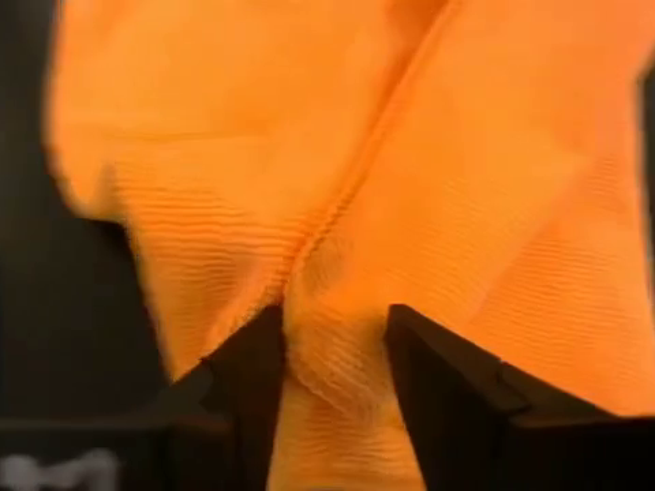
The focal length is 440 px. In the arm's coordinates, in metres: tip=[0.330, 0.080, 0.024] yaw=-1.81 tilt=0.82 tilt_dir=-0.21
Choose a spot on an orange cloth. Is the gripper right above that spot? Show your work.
Orange cloth: at (358, 156)
Going straight down, the gripper lands at: (334, 323)
Offset right in the image ≈ 0.007 m
Offset up in the image ≈ 0.046 m
Image right, in the arm's axes = (cos(yaw), sin(yaw)) = (cos(-1.81), sin(-1.81)) = (-0.237, -0.972)
Image up, in the arm's axes = (-sin(yaw), cos(yaw)) = (0.972, -0.237)
Move = offset right · image right + offset up · image up = 0.007 · (-0.237, -0.972) + 0.046 · (0.972, -0.237) = (0.043, -0.018) m
Target = tip + move = (0.330, 0.080) + (0.043, -0.018) = (0.373, 0.062) m
Distance to move = √(0.043² + (-0.018)²) = 0.047 m
Lined up (within 0.02 m)? 0.047 ≥ 0.02, so no
